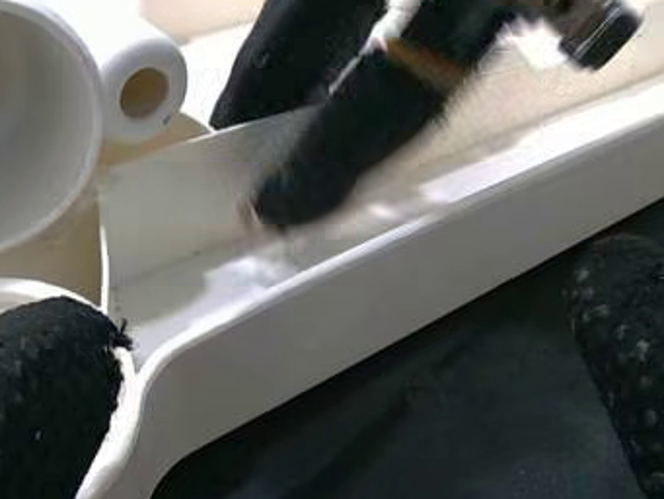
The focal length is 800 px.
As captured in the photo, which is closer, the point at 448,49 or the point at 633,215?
the point at 448,49

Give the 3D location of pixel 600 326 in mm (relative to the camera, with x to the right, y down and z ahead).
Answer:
(31, 9, 91)

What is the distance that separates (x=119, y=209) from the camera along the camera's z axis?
191 millimetres

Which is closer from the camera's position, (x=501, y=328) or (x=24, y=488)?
(x=24, y=488)

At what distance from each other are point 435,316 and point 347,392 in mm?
31

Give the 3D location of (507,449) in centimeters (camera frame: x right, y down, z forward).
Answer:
(3.8, 4.4, 17.4)

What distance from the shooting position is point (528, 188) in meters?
0.192

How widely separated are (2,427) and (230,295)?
0.135 m

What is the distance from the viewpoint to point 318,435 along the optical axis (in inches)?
6.79

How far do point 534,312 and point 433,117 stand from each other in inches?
2.34

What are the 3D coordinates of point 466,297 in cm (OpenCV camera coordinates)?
(3.4, 1.2, 20.1)

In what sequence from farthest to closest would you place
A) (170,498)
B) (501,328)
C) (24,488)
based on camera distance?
(501,328) → (170,498) → (24,488)

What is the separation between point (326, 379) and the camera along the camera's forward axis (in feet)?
0.591

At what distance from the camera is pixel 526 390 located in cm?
18.8

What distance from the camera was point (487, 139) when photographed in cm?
27.5

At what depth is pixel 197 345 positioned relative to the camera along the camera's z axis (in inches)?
5.78

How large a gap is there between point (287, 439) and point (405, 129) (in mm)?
77

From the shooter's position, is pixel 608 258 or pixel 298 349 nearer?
pixel 608 258

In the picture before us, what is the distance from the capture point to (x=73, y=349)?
86 mm

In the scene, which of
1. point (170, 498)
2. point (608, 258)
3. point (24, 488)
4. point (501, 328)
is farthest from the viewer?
point (501, 328)

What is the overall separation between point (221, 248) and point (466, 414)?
0.261ft

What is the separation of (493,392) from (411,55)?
3.16 inches

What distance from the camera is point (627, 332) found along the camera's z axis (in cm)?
8.6
